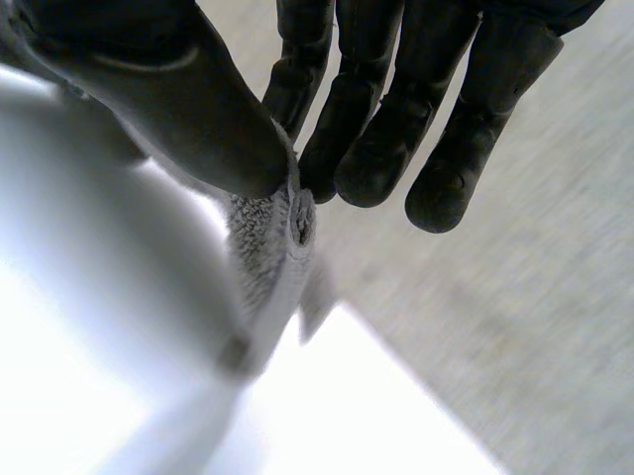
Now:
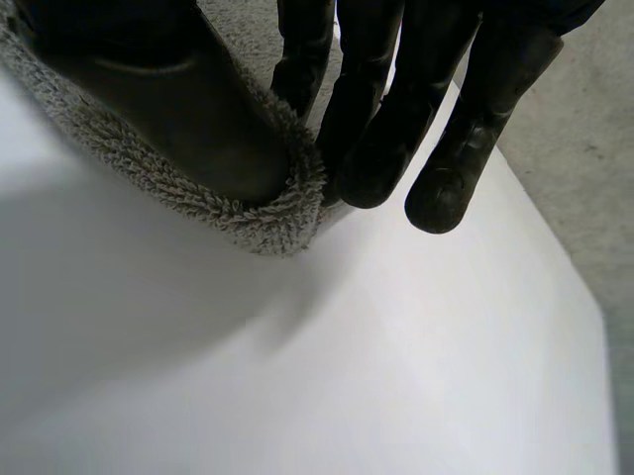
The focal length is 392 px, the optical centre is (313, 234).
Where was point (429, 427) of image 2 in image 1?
out of view
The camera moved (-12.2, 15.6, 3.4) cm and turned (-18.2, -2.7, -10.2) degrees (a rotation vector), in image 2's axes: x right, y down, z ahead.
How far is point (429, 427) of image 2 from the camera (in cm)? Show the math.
Match in image 1: out of view, so can't triangulate
Estimated depth ≈ 22.0 cm
